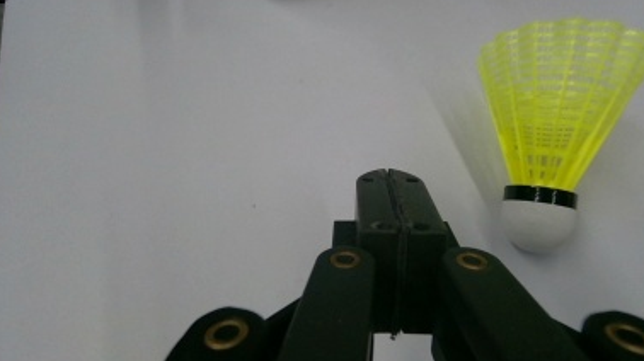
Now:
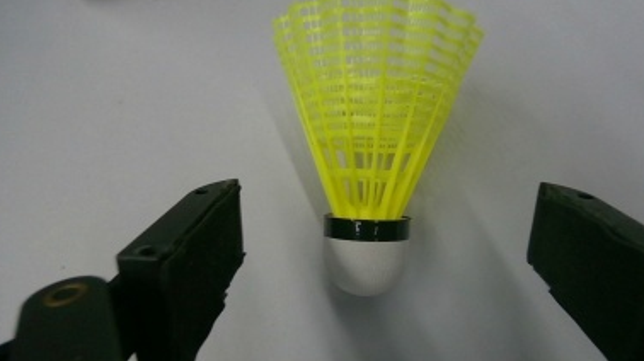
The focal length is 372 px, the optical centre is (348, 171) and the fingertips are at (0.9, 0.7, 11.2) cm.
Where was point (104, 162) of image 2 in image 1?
[288, 127]
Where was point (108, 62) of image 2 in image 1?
[288, 48]
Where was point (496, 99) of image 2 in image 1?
[624, 121]
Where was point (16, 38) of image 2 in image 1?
[204, 20]
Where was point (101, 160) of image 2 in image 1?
[285, 126]
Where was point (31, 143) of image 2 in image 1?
[221, 105]
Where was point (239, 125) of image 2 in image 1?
[407, 113]
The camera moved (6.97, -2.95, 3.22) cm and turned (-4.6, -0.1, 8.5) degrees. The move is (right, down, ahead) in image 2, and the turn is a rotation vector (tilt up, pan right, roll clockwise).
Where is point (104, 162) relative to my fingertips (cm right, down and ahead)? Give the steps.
Same point in image 1: (288, 127)
Lens distortion: small
Corrected for the turn = (288, 127) rotated by (4.6, 0.1, -8.5) degrees = (280, 106)
Parallax in x = 280 - 104 = 176 px
Pixels from centre = 280 - 348 = -68 px
Depth = (focal length × move right - pixels from centre × move ahead) / parallax = (372 × 6.97 - (-68) × 3.22) / 176 = (2592.84 - (-218.96)) / 176 = 2811.8 / 176 = 16.0 cm
Right of the camera = (x - centre x) × depth / focal length = (104 - 348) × 16.0 / 372 = -10.5 cm
Down from the camera = (y - centre y) × depth / focal length = (162 - 171) × 16.0 / 372 = -0.4 cm
Offset = (right, down, depth) - fingertips = (-10.5, -0.4, 16.0) - (0.9, 0.7, 11.2) = (-11.4, -1.1, 4.8) cm
Between the fingers? no
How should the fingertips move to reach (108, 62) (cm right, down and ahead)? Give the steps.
Same point in image 1: (288, 48)
Lens distortion: small
Corrected for the turn = (288, 48) rotated by (4.6, 0.1, -8.5) degrees = (267, 25)
Parallax in x = 267 - 108 = 159 px
Pixels from centre = 267 - 348 = -81 px
Depth = (focal length × move right - pixels from centre × move ahead) / parallax = (372 × 6.97 - (-81) × 3.22) / 159 = (2592.84 - (-260.82)) / 159 = 2853.66 / 159 = 17.9 cm
Right of the camera ≈ -11.7 cm
Down from the camera ≈ -5.3 cm
Offset = (right, down, depth) - fingertips = (-11.7, -5.3, 17.9) - (0.9, 0.7, 11.2) = (-12.6, -6.0, 6.7) cm
Between the fingers? no
